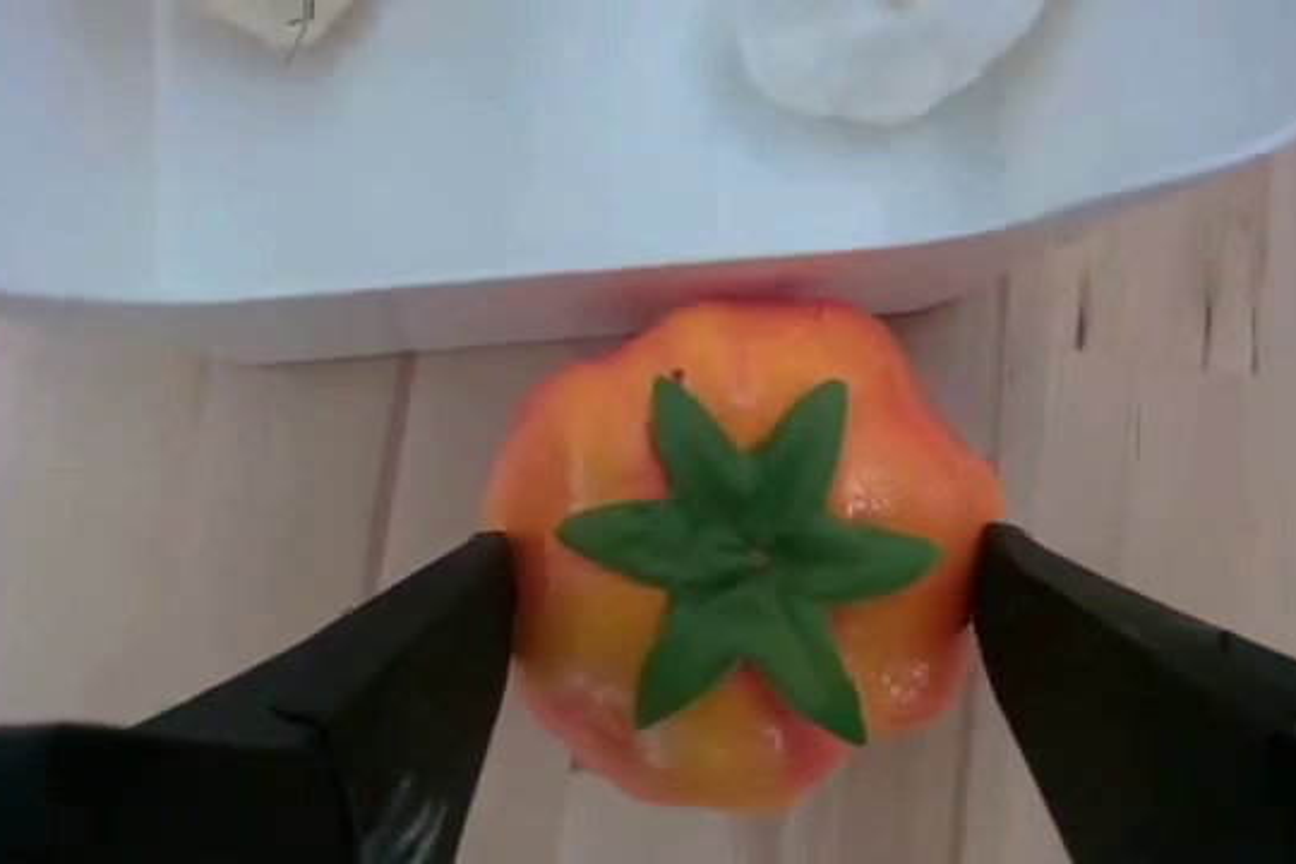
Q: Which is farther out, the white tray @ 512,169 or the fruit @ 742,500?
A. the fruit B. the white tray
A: B. the white tray
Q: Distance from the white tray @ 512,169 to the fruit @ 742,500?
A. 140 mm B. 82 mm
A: B. 82 mm
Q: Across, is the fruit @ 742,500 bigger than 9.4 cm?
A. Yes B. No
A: B. No
